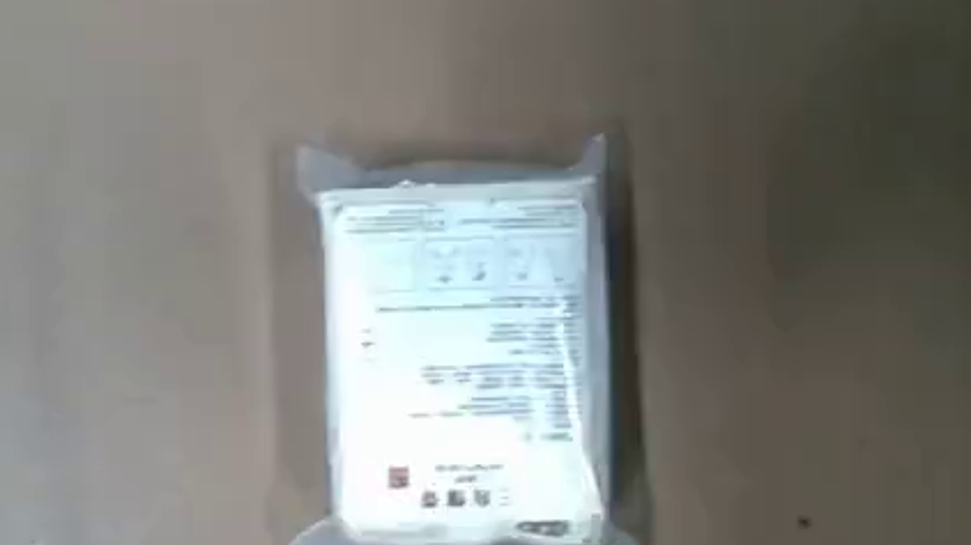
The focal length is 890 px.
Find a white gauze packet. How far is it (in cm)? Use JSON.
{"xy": [465, 267], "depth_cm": 23.1}
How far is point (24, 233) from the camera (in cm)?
25.7
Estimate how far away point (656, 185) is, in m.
0.245
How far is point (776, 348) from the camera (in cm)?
24.4
